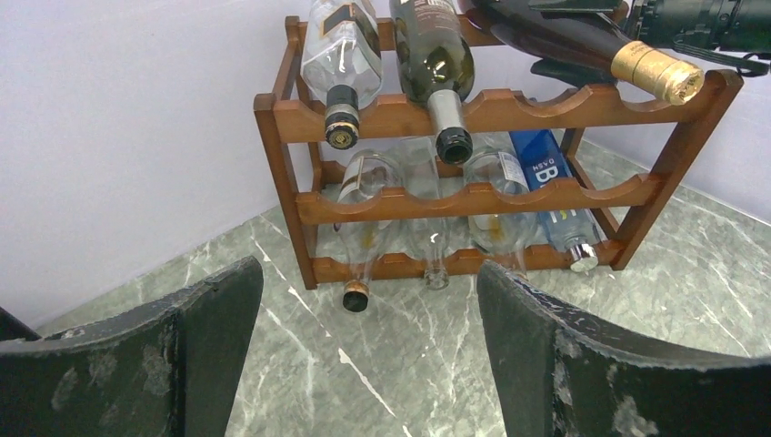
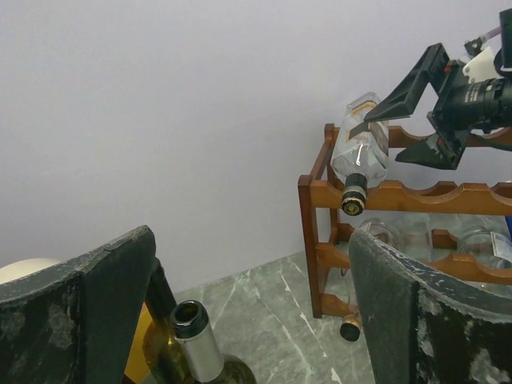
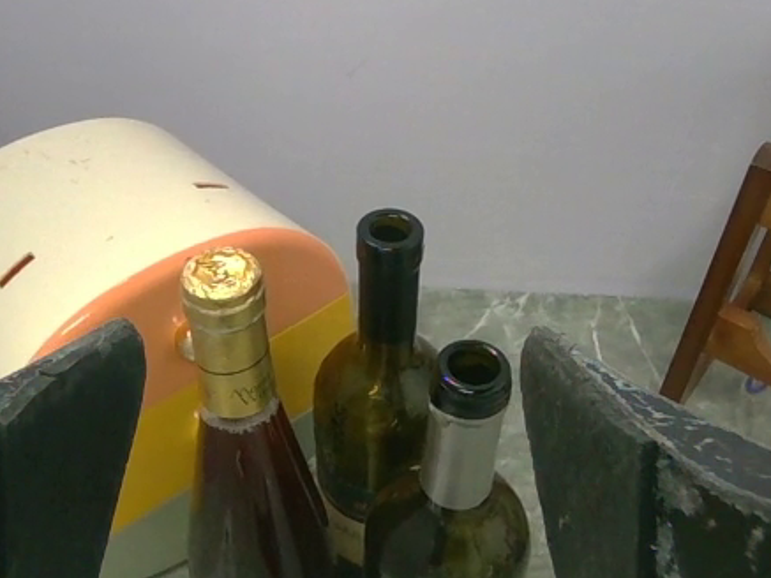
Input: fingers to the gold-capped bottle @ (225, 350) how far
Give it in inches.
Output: 5.0
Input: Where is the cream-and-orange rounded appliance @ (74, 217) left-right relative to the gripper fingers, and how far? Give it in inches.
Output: 5.8 left
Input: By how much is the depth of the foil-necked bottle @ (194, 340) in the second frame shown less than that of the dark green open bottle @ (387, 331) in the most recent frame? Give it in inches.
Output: 3.4
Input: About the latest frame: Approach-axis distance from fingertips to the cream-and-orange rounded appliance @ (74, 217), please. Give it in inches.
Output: 7.3
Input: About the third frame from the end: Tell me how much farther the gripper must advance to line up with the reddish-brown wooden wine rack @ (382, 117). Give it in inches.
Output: 8.5
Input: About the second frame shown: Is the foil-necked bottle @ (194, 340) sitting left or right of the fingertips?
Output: left
